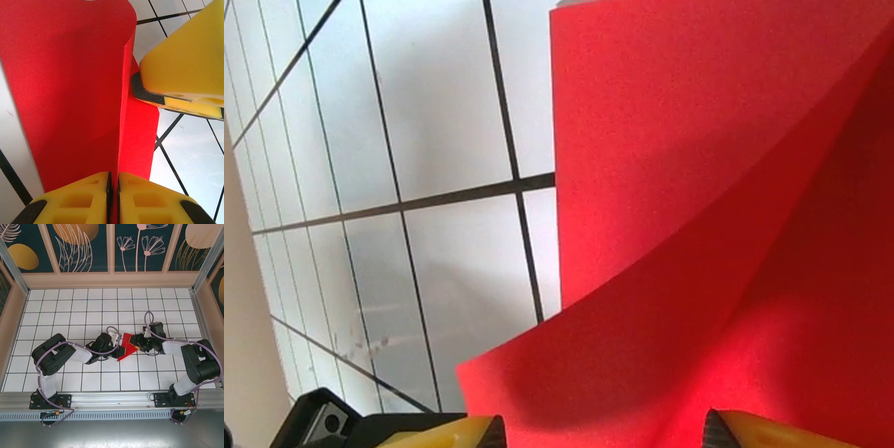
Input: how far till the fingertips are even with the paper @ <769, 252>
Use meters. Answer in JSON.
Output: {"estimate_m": 0.018}
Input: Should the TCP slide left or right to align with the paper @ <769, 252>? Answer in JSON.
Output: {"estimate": "right"}
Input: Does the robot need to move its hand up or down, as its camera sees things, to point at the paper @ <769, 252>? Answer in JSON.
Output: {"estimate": "up"}
